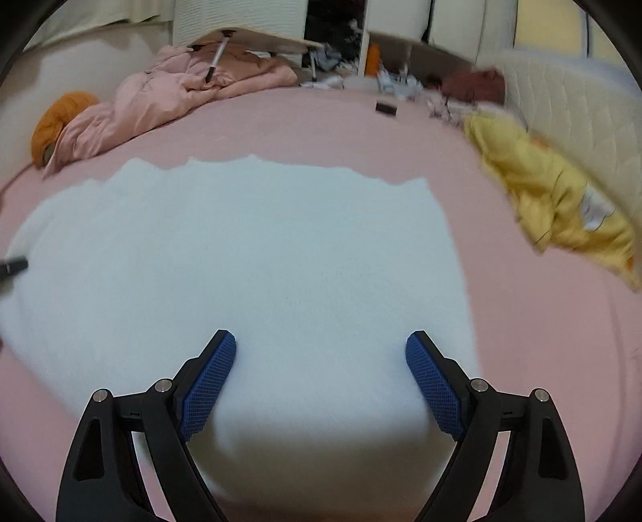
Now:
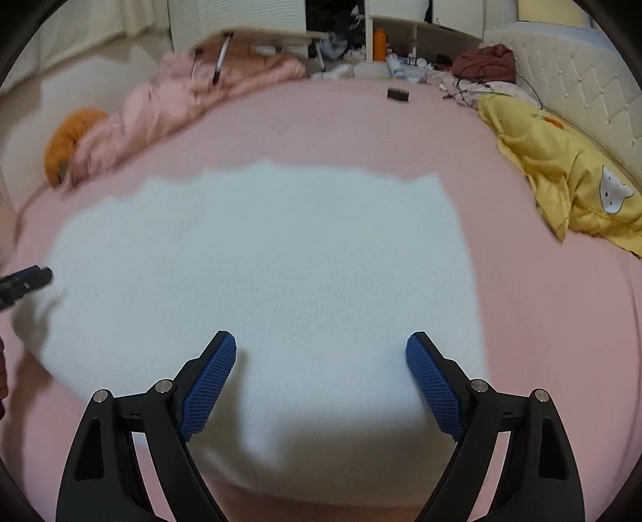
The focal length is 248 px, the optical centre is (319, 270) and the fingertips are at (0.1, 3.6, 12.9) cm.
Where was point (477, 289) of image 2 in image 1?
[466, 292]
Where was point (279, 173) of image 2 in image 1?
[269, 167]
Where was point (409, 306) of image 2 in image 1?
[403, 306]
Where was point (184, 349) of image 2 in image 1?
[169, 344]
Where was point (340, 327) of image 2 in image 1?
[337, 325]
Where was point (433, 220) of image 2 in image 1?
[422, 222]
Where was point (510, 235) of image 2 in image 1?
[495, 244]
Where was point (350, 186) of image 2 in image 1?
[340, 185]
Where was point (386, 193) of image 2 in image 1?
[376, 194]
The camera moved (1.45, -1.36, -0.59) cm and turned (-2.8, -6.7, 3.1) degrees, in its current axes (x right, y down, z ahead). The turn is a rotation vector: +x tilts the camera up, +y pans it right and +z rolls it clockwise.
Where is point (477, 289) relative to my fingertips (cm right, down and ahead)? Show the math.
Match in image 1: (466, 292)
Lens distortion: too large to triangulate
Depth by eye ≈ 16.6 cm
Right of the camera ≈ 12.4 cm
Down from the camera ≈ 1.5 cm
From the fingertips = (right, down, depth) - fingertips = (12.4, 1.5, 16.6) - (0.1, 3.6, 12.9) = (12.3, -2.1, 3.7) cm
Would closing now pinch that exact spot? no
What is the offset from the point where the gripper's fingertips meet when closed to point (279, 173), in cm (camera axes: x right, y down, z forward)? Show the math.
Match in image 1: (269, 167)
Lens distortion: too large to triangulate
Depth by eye ≈ 26.0 cm
Right of the camera ≈ -4.5 cm
Down from the camera ≈ -10.8 cm
From the fingertips = (right, down, depth) - fingertips = (-4.5, -10.8, 26.0) - (0.1, 3.6, 12.9) = (-4.6, -14.4, 13.1) cm
Would closing now pinch that exact spot? no
